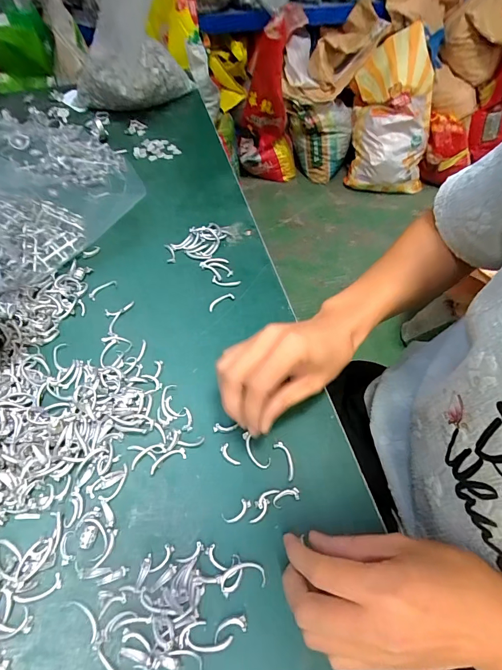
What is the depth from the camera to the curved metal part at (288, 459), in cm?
28.2
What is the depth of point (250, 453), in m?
0.285
